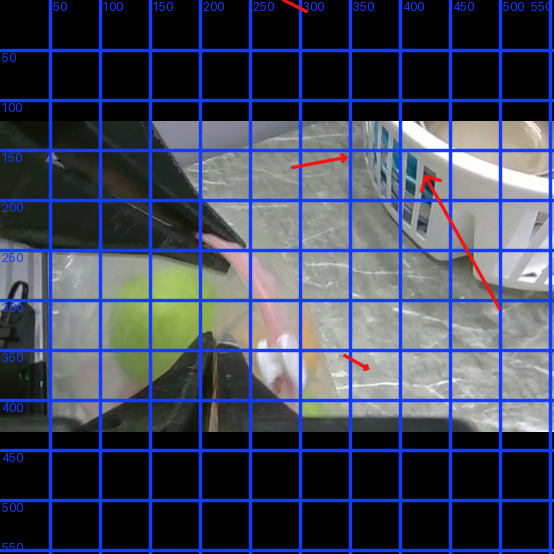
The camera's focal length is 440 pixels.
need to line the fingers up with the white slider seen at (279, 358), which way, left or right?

right

